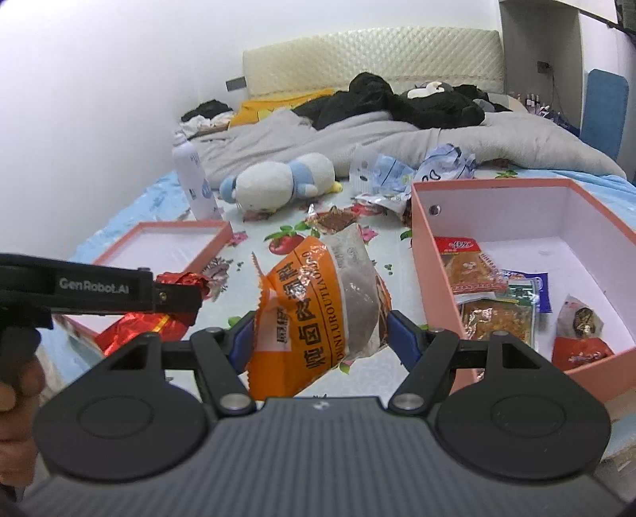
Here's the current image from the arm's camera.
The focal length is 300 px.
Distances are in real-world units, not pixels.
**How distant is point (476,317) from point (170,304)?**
31.4 centimeters

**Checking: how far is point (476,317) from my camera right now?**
30.7 centimeters

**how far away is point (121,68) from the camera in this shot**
122.0 centimeters

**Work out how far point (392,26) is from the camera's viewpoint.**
156.1 centimeters

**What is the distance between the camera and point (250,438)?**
4.5 centimeters

